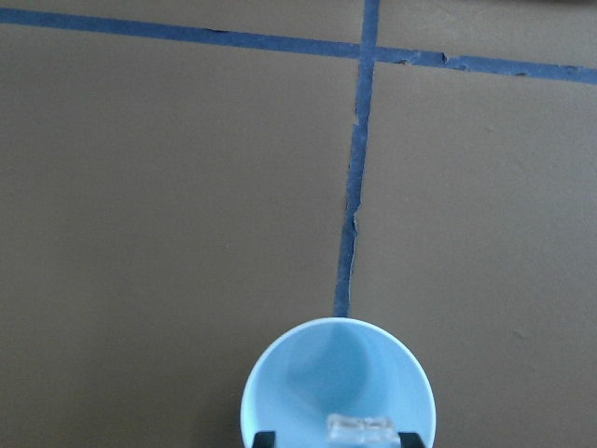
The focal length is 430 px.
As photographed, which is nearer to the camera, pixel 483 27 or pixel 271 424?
pixel 271 424

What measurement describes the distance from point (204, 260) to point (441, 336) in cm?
14.8

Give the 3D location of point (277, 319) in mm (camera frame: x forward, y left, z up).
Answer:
(257, 13, -58)

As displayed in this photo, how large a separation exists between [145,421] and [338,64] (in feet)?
0.80

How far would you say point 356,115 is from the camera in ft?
0.88

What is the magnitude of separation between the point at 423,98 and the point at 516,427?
0.20 m

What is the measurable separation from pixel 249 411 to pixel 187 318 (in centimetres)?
7.5

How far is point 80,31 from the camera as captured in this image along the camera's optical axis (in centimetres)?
27.3

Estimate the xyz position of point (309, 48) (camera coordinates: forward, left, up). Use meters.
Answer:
(0.272, -0.006, 0.110)

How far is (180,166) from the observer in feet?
0.87

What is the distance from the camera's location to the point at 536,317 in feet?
0.84

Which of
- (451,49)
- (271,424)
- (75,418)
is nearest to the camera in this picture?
(271,424)

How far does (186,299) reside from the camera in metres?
0.26

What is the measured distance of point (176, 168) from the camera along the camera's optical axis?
0.869 ft

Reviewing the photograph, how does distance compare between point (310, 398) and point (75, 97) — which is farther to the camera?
point (75, 97)

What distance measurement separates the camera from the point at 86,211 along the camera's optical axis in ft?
0.86

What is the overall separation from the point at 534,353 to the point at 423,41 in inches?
7.95

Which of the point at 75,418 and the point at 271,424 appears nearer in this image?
the point at 271,424

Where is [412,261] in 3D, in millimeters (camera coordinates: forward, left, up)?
(260, -68, -24)

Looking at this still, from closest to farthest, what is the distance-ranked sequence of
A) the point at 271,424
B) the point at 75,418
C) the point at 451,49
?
the point at 271,424
the point at 75,418
the point at 451,49

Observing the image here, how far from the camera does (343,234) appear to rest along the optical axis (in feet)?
0.86

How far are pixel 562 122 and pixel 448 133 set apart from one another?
72 mm

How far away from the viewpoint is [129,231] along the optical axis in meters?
0.26
